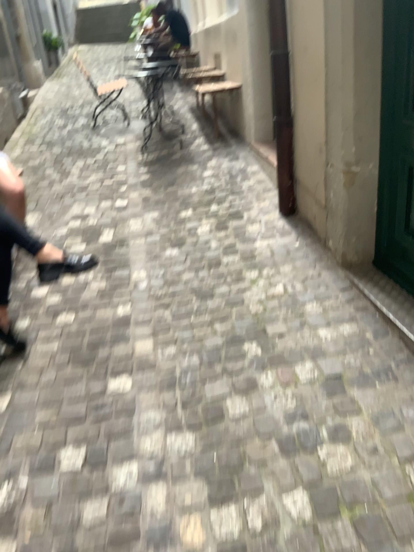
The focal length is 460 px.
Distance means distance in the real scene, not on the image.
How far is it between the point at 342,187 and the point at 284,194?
0.74 meters

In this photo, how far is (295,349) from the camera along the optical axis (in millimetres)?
1993

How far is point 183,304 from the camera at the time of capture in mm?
2369

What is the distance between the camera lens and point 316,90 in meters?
2.40

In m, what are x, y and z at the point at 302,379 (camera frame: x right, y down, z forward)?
(0.38, 0.44, 1.84)

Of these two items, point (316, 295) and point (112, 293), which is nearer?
point (316, 295)

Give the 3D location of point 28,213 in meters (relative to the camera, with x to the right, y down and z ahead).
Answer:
(-1.38, -0.44, 3.58)

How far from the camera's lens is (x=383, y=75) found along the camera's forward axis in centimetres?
206

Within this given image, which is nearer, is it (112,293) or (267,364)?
(267,364)

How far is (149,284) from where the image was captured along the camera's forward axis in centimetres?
256

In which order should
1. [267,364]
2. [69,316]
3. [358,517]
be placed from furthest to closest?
1. [69,316]
2. [267,364]
3. [358,517]

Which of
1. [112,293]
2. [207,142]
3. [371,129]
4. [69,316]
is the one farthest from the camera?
[207,142]

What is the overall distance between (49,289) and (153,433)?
4.01ft

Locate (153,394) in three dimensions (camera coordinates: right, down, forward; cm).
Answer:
(-21, 50, 186)

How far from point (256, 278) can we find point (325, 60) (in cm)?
111

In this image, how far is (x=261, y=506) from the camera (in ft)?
4.63

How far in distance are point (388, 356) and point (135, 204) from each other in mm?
2266

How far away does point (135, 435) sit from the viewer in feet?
5.55

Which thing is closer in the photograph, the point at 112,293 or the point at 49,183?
the point at 112,293

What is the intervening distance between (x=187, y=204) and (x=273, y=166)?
0.77 m

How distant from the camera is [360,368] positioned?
6.05ft

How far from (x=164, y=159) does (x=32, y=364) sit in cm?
280

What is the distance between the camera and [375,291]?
2258 millimetres
